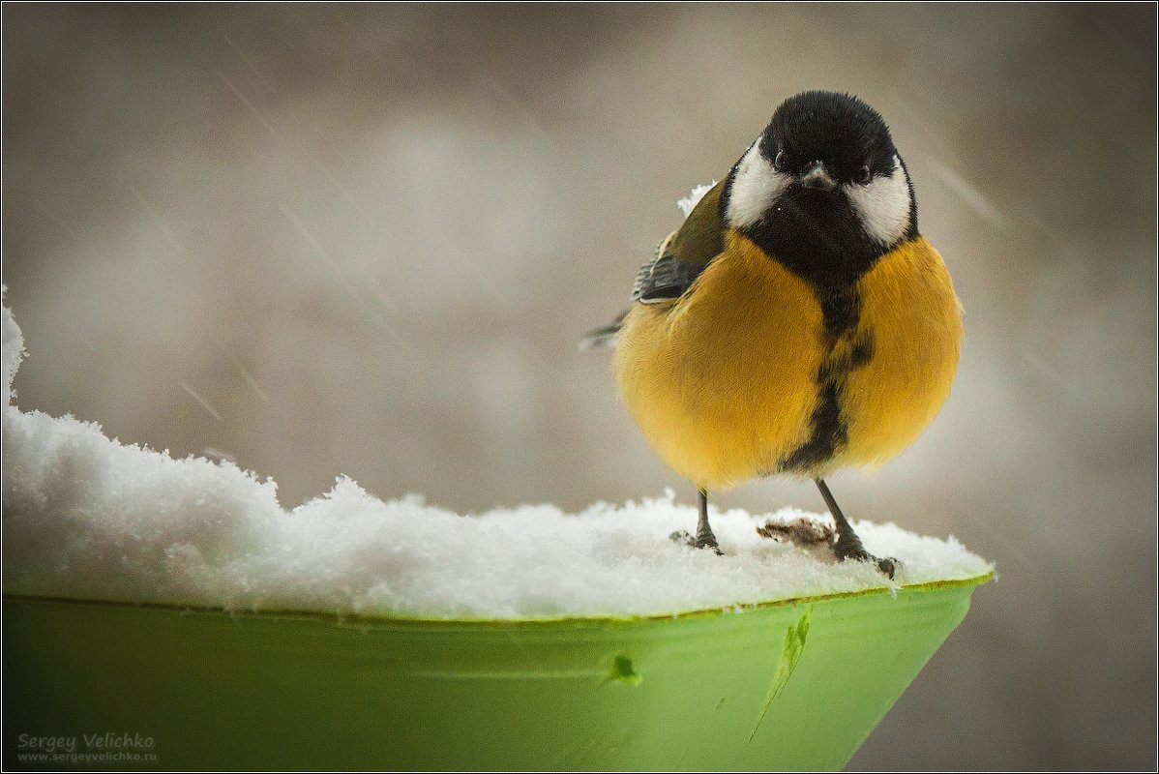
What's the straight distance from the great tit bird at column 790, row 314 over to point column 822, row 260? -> 1.2 cm
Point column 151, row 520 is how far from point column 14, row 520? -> 1.6 cm
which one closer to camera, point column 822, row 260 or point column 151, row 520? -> point column 151, row 520
